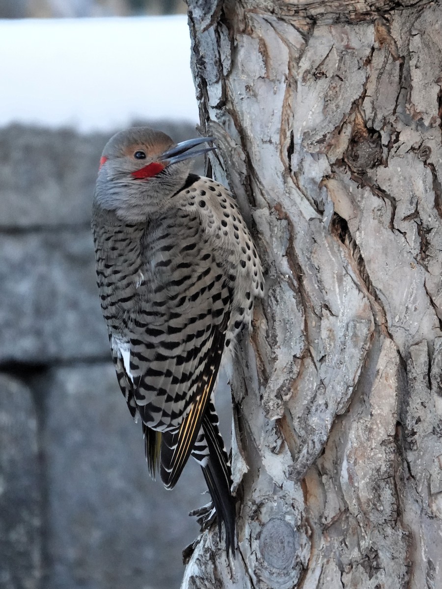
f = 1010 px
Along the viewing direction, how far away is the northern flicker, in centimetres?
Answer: 61.0 cm
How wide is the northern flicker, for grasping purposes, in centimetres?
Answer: 9.6 cm
